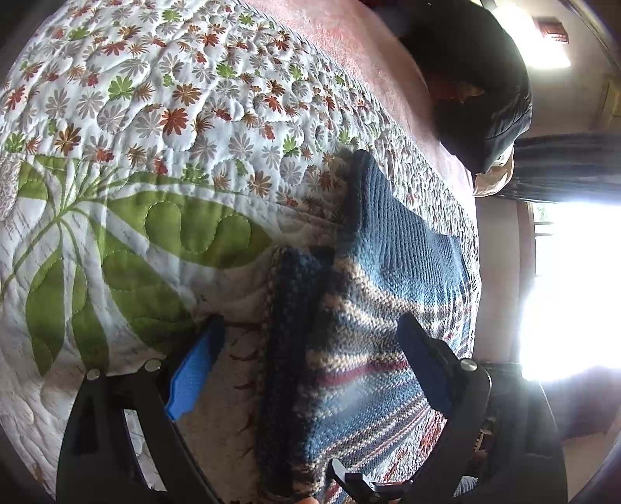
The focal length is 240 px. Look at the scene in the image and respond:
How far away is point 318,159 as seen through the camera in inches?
5.76

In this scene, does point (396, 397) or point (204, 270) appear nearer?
point (204, 270)

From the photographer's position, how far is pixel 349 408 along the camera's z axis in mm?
128

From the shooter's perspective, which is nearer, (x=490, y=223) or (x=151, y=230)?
(x=151, y=230)

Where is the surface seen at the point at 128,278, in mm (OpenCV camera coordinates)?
(-72, 10, 73)

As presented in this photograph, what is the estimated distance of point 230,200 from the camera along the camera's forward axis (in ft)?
0.344

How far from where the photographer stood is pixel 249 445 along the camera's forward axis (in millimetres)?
108

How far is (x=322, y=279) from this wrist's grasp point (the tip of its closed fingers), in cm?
2.6

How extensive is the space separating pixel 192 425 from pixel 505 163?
3.208ft

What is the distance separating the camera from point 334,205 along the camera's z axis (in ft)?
0.523

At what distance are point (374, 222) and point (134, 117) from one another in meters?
0.153

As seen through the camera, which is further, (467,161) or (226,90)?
(467,161)

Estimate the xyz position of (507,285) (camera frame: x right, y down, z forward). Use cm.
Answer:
(207.5, 33.3, 186.2)

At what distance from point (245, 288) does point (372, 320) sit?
7.9cm

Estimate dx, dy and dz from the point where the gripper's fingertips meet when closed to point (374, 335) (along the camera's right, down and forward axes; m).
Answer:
(0.041, 0.018, 0.014)

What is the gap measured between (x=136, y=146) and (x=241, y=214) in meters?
0.060

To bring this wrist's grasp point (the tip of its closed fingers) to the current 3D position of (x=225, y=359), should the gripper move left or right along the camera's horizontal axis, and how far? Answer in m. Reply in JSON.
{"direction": "left", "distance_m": 0.043}

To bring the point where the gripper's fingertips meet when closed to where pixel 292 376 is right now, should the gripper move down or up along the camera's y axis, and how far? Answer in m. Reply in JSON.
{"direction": "down", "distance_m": 0.027}

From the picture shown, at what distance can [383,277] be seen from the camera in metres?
0.155

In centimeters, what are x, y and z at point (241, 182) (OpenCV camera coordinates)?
(-3.4, -3.5, 10.9)

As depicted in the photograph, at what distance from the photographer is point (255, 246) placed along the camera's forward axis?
4.52 inches

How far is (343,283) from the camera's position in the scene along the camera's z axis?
0.385ft

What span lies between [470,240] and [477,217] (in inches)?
85.15

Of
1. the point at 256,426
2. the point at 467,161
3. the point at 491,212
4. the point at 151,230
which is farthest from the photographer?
the point at 491,212

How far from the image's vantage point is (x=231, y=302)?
10.7 centimetres

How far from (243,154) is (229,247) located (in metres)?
0.047

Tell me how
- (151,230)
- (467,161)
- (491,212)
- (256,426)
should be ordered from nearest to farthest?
(151,230) < (256,426) < (467,161) < (491,212)
